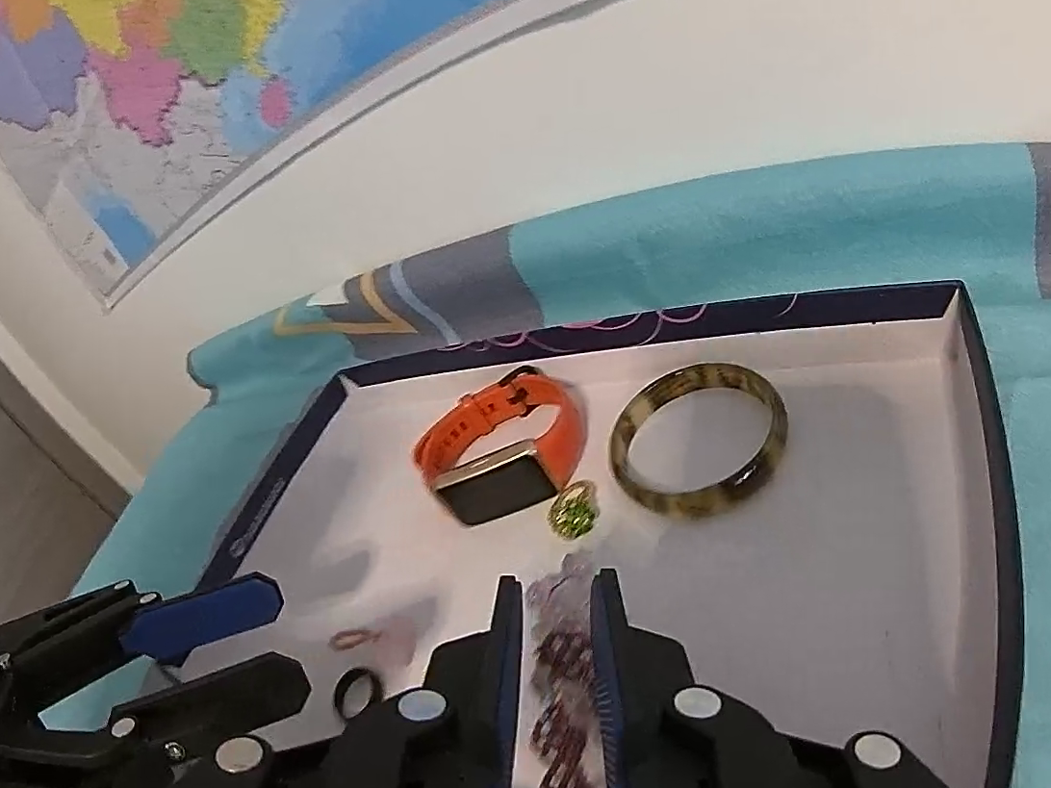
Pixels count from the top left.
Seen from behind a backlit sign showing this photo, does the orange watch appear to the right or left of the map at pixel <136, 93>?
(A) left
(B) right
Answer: (A) left
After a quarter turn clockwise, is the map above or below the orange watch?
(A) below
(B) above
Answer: (B) above
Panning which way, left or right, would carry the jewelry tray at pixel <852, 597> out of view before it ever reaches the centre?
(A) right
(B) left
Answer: (B) left
